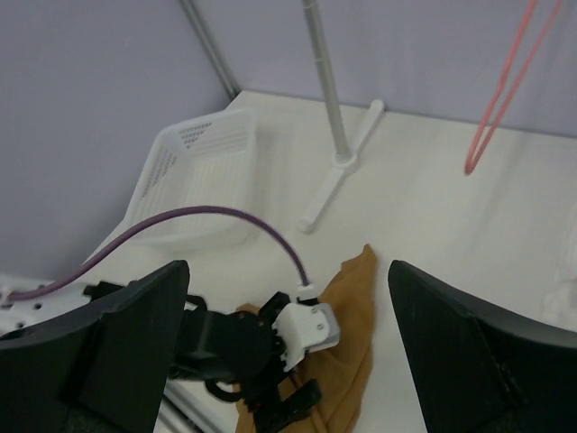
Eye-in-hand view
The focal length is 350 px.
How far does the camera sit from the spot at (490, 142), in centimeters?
66.6
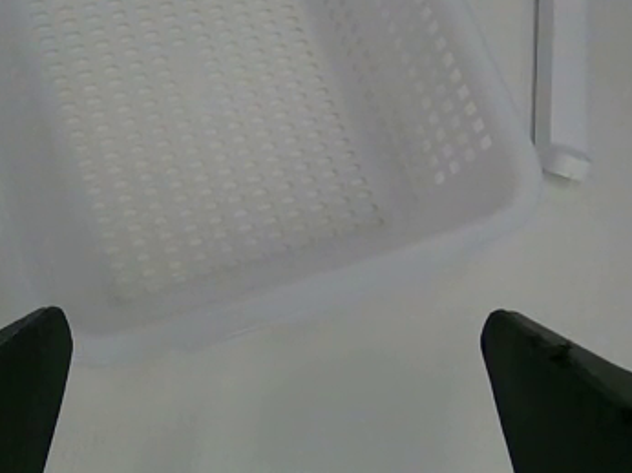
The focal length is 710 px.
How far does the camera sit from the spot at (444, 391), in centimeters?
42.4
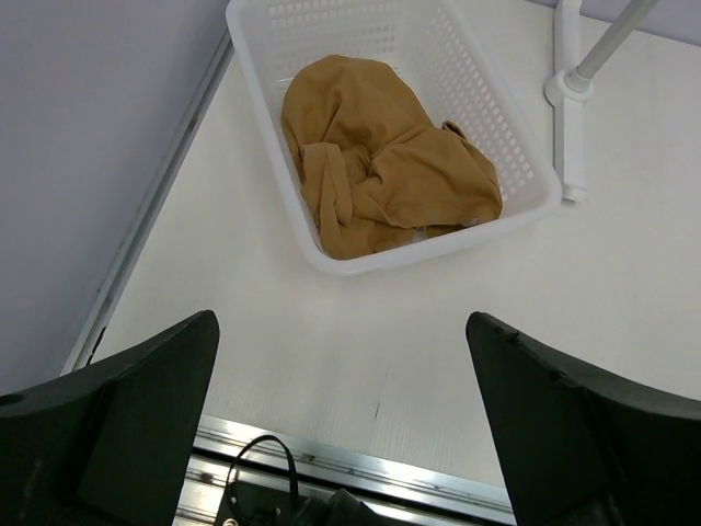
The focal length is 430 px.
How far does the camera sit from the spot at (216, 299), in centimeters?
44.1
